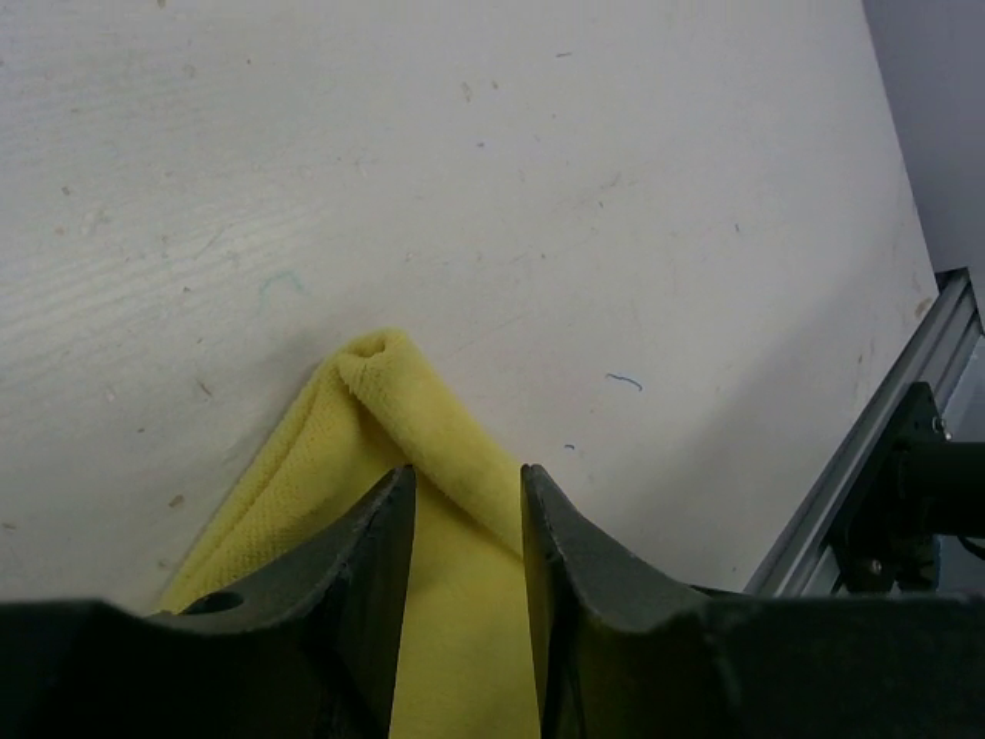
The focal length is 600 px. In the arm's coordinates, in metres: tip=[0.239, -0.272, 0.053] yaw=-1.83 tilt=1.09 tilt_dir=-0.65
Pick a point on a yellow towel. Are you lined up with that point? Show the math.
Yellow towel: at (374, 411)
Going straight down, the gripper lands at: (380, 467)
Gap right in the image ~ -0.011 m
Gap up in the image ~ 0.016 m
Image right, in the arm's axes = (cos(yaw), sin(yaw)) = (cos(-1.83), sin(-1.83)) = (-0.256, -0.967)
Image up, in the arm's axes = (-sin(yaw), cos(yaw)) = (0.967, -0.256)
Move = gap right * image right + gap up * image up = -0.011 * (-0.256, -0.967) + 0.016 * (0.967, -0.256) = (0.018, 0.007) m
Goal = tip + move = (0.239, -0.272) + (0.018, 0.007) = (0.257, -0.265) m
Length of the move = sqrt(0.018**2 + 0.007**2) = 0.019 m
Lined up (within 0.02 m)? 0.019 < 0.02, so yes
